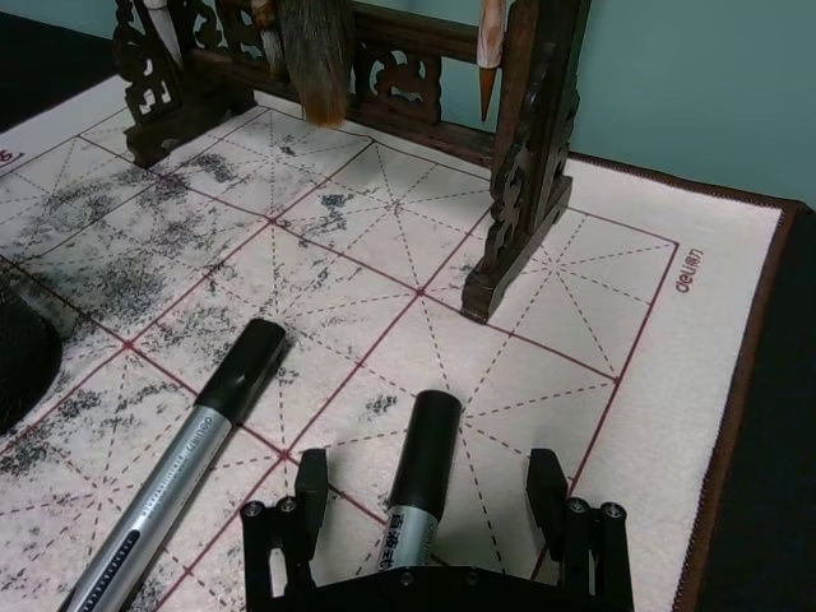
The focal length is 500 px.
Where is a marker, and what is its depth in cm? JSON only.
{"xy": [117, 568], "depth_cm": 16.0}
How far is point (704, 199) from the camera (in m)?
0.278
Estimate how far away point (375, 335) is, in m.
0.232
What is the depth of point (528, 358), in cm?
22.0
